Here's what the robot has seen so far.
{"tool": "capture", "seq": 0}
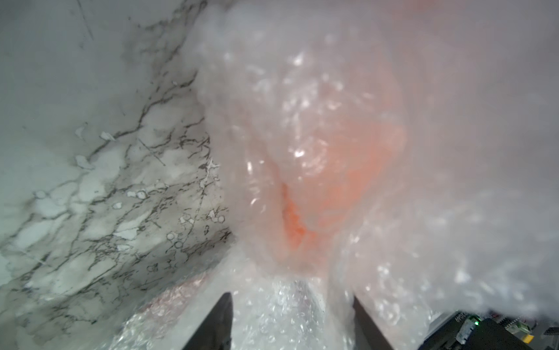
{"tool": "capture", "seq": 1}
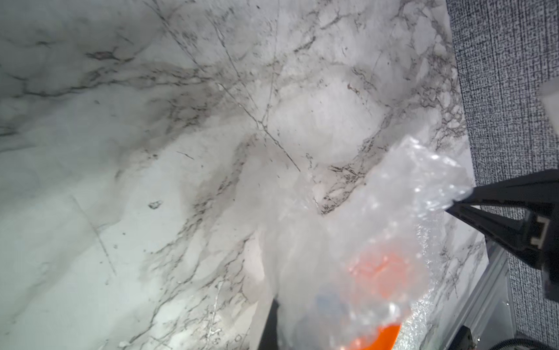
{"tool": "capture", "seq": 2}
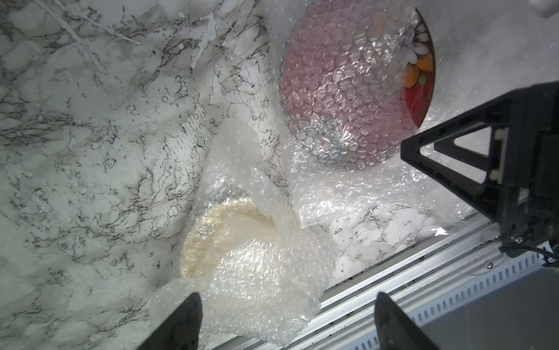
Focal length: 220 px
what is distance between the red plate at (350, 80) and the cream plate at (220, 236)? I get 7.7 in.
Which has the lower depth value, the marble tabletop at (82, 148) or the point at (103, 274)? the marble tabletop at (82, 148)
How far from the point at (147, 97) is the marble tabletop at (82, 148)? Somewhere around 3.1 in.
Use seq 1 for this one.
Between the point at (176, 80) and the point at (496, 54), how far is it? Roughly 19.2 in.
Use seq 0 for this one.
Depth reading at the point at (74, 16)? Looks like 4.3 in.
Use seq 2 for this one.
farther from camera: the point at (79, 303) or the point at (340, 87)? the point at (79, 303)
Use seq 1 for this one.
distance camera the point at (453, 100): That's 13.2 in.
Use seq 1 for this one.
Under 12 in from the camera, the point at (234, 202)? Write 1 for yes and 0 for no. 1
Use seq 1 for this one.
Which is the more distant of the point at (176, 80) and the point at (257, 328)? That's the point at (257, 328).
